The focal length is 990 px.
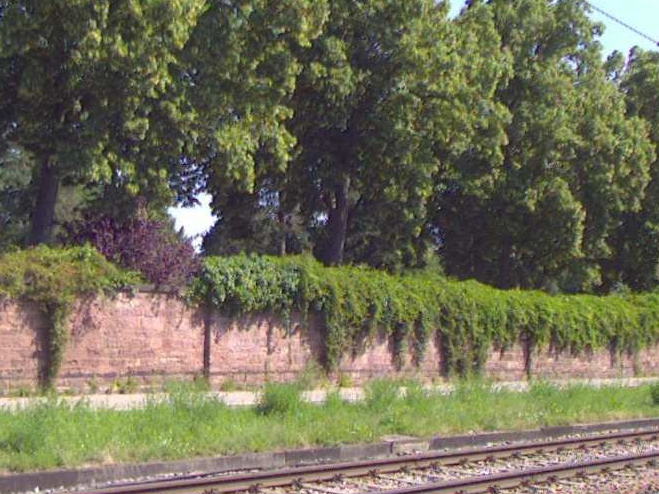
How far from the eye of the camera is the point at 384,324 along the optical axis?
2634 centimetres

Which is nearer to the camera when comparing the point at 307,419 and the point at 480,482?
the point at 480,482

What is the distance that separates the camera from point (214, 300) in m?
20.9

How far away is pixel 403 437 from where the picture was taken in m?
13.2

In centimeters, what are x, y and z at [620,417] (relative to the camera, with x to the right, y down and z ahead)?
(488, 286, 1808)

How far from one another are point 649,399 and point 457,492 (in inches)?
488

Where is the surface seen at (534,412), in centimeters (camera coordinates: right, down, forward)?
(314, 252, 1630)

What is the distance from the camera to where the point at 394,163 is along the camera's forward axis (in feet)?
100.0

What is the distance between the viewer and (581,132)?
3838cm

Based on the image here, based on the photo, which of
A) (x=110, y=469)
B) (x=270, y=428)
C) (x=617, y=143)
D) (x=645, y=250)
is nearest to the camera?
(x=110, y=469)

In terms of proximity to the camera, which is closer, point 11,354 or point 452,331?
point 11,354

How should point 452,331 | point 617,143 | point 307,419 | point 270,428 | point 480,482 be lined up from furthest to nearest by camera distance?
point 617,143, point 452,331, point 307,419, point 270,428, point 480,482

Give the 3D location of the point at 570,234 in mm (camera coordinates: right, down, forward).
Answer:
(8117, -315, 36813)

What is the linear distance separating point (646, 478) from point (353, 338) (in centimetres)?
1406

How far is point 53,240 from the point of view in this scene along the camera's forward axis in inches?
821

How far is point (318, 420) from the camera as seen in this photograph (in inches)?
524

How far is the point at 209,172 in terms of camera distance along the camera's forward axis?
21.9 m

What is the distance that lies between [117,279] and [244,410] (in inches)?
238

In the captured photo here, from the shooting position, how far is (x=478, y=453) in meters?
13.2

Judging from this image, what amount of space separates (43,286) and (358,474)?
327 inches

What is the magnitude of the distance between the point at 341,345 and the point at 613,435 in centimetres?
968

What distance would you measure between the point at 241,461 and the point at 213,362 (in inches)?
408

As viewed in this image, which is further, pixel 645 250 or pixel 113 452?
pixel 645 250
